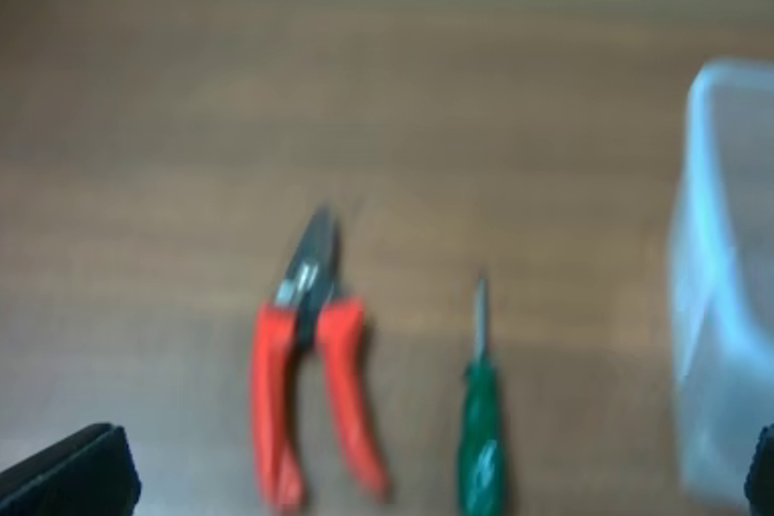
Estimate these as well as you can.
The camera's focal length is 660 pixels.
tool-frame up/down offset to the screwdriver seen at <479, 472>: down by 4.7 inches
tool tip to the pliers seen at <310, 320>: 8.6 inches
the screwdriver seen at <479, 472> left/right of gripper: right
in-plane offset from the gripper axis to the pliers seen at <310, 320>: left by 2.5 inches / down by 4.0 inches
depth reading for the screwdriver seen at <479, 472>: 9.6 inches
